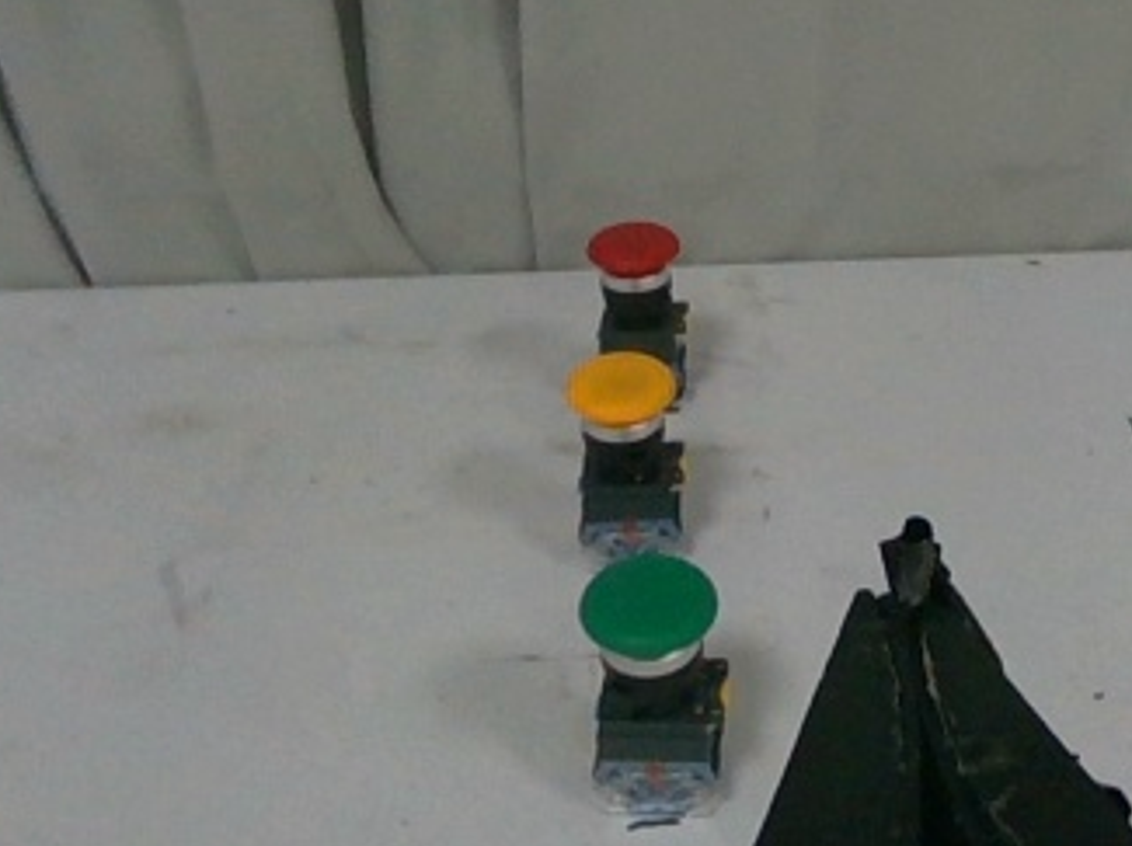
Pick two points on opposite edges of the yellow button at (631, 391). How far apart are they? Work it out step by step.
Real size ≈ 3.6 cm
Edge pixels: (569, 391), (673, 391)
Apparent size = 673 - 569 = 104 px
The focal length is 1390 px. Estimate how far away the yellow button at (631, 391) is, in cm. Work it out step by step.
Depth = focal length · real size / apparent size = 1390 · 3.6 / 104 = 48.1 cm
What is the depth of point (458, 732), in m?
0.446
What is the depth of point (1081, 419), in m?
0.588
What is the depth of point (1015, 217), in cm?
69.5
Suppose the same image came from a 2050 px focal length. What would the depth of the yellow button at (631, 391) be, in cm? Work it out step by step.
Depth = focal length · real size / apparent size = 2050 · 3.6 / 104 = 71.0 cm
